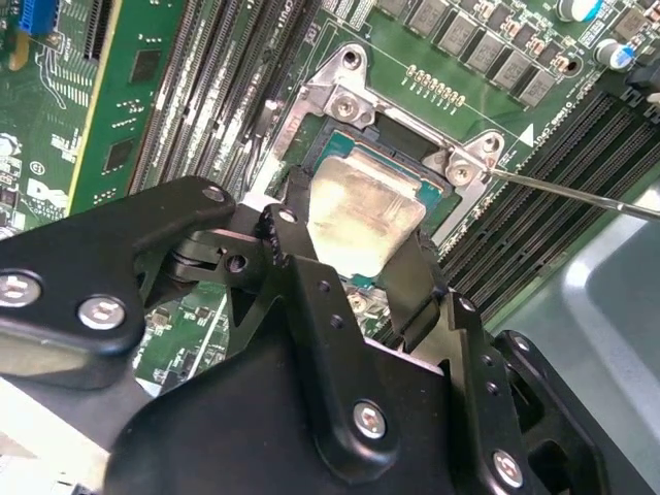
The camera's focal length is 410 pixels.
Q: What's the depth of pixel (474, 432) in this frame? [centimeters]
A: Approximately 7.1 centimeters.
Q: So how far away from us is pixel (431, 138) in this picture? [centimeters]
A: Approximately 13.6 centimeters.
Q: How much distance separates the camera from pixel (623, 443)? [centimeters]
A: Approximately 12.5 centimeters.
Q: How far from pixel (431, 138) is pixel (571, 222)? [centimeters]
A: Approximately 6.9 centimeters.
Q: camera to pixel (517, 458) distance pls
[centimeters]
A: Approximately 7.0 centimeters.
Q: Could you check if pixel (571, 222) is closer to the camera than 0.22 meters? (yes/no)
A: Yes.
